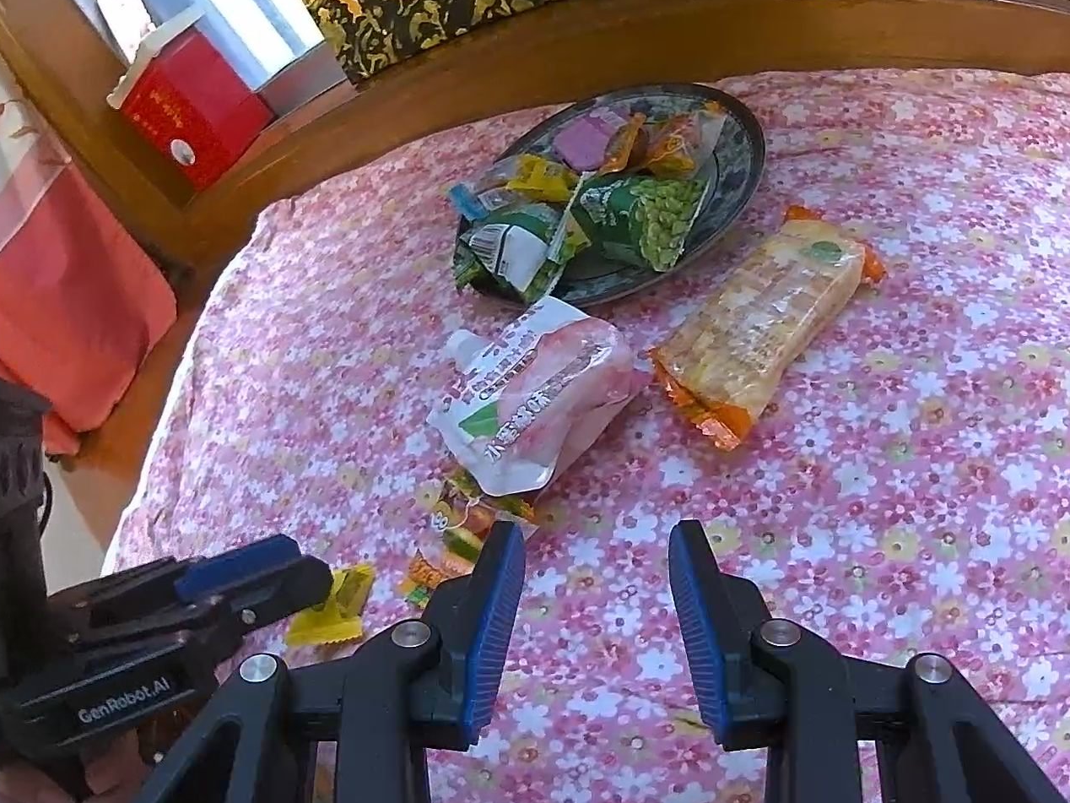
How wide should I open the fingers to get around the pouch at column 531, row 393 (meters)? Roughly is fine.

0.07 meters.

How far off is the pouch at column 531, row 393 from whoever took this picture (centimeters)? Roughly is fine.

17 centimeters.

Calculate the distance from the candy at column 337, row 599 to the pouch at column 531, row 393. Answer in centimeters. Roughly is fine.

11 centimeters.

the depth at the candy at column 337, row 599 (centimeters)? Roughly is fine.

17 centimeters.

